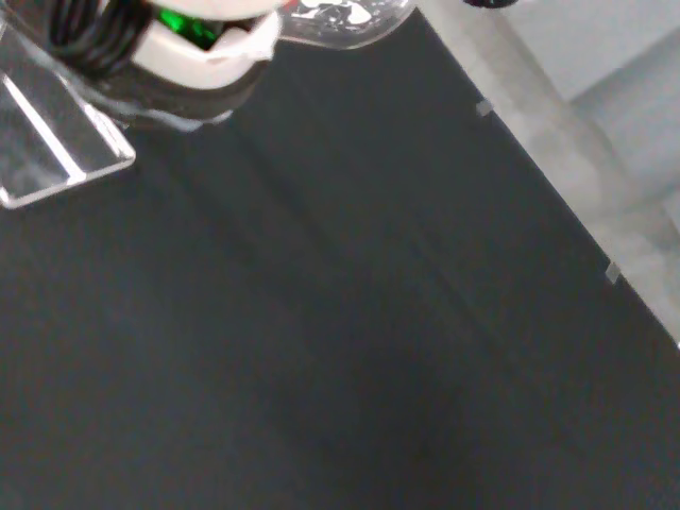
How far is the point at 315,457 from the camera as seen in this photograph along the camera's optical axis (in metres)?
0.409

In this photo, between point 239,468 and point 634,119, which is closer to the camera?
point 239,468

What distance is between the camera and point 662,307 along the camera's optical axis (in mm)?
1071

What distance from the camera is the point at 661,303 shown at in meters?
1.069

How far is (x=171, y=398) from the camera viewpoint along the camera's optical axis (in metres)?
0.369

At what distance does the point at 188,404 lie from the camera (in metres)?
0.374

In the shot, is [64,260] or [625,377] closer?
[64,260]

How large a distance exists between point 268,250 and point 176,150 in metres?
0.095

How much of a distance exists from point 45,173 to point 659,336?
0.712 metres

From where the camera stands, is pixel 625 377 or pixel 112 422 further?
pixel 625 377

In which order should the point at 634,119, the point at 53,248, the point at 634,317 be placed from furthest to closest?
1. the point at 634,119
2. the point at 634,317
3. the point at 53,248

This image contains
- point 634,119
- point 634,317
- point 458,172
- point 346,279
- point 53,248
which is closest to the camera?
point 53,248

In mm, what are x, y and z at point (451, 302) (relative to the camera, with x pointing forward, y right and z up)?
(574, 96, -41)

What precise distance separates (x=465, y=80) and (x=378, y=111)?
210 mm

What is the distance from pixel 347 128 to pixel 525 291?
245 millimetres

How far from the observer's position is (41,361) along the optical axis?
336 mm

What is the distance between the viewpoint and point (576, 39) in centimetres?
95.3

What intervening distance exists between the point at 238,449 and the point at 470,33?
82.6cm

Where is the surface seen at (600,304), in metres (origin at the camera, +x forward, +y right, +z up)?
(0.746, 0.295, -0.055)

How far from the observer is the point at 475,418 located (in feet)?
1.708

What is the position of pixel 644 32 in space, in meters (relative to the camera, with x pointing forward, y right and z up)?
(0.904, 0.416, 0.309)

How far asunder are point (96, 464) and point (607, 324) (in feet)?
1.911

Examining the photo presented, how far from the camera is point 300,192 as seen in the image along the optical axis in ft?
1.701
